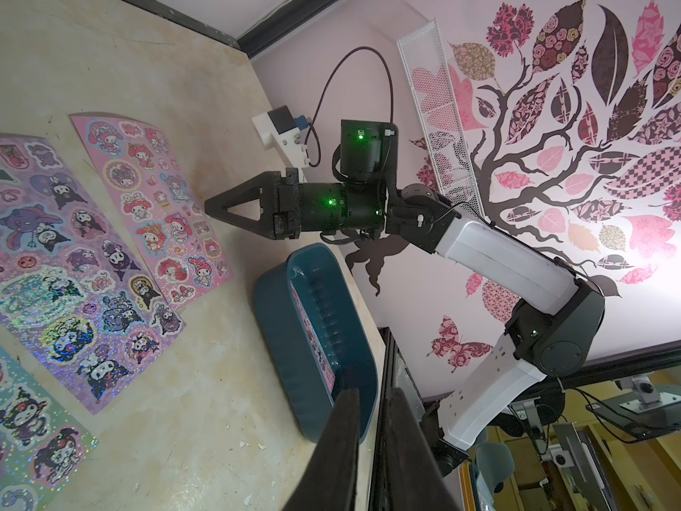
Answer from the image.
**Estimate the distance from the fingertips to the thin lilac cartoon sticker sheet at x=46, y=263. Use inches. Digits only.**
9.2

